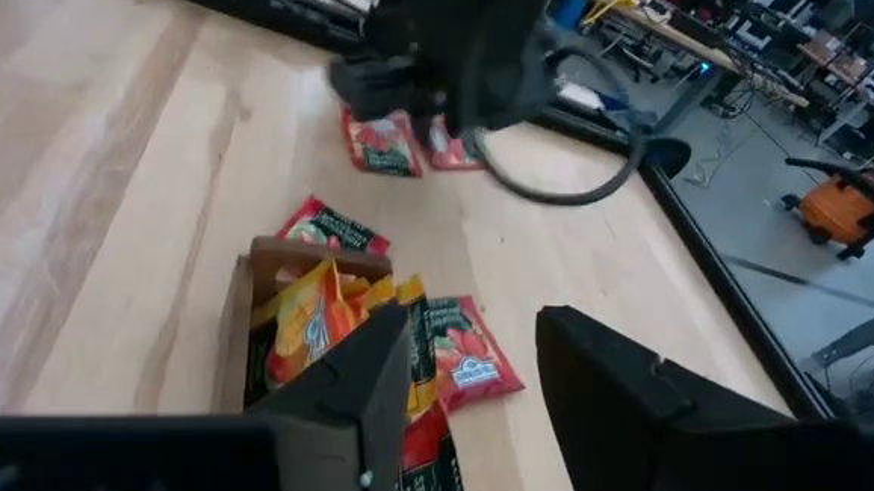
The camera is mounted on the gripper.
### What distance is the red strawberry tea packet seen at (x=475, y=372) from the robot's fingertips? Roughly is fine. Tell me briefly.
20 cm in a straight line.

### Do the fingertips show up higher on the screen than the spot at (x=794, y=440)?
Yes.

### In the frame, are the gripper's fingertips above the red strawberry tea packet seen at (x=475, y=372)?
Yes.

